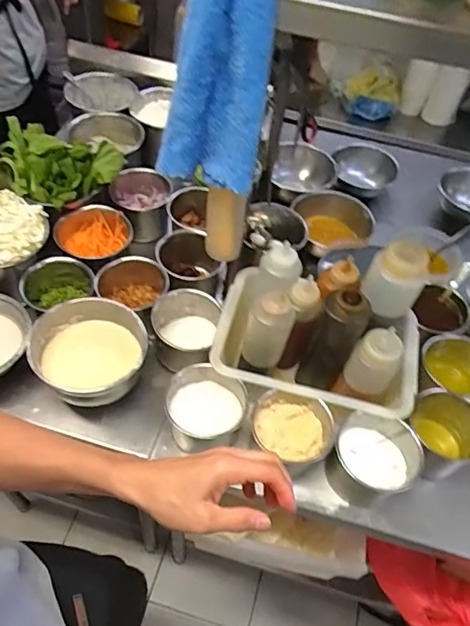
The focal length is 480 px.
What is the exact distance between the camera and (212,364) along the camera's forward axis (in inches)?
28.55

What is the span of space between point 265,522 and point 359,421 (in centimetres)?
32.8

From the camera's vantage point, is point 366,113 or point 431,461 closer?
point 431,461

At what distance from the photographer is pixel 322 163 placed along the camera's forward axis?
1184 millimetres

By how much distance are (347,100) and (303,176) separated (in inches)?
69.41

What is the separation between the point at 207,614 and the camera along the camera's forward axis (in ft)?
4.221

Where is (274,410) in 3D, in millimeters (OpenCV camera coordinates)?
(60, 152, 719)

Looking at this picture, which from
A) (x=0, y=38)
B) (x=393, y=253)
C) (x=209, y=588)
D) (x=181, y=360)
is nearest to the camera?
(x=393, y=253)

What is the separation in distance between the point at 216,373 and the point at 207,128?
333mm

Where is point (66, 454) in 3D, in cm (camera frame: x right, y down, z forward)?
(-15.6, 13.1, 41.8)

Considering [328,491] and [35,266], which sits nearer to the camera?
[328,491]

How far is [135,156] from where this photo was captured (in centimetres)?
106.5

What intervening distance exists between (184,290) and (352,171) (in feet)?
1.969

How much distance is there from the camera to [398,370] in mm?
730

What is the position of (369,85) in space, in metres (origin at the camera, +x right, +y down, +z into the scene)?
(0.657, -1.095, 2.597)

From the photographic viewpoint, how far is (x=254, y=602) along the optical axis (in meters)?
1.300

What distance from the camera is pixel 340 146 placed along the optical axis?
1.201 m

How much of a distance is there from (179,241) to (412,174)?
0.666 metres

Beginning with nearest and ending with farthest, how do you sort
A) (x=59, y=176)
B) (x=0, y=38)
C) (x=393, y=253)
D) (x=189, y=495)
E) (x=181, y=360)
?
(x=189, y=495), (x=393, y=253), (x=181, y=360), (x=59, y=176), (x=0, y=38)

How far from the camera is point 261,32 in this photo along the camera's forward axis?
1.878 feet

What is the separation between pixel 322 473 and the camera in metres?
0.704

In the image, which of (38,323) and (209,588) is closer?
(38,323)

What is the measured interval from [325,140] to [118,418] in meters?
0.858
